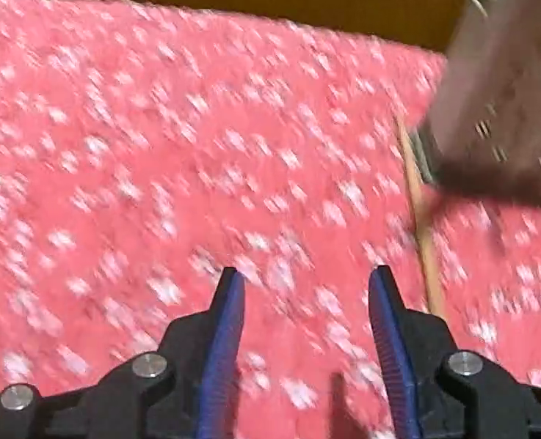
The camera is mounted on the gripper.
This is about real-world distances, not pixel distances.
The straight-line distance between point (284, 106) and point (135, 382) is 23 cm.
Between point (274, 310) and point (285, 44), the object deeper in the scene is point (285, 44).
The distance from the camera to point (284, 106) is 28 cm.
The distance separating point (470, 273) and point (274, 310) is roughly 10 cm.
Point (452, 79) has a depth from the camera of 23 cm.
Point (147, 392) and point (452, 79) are 22 cm apart.
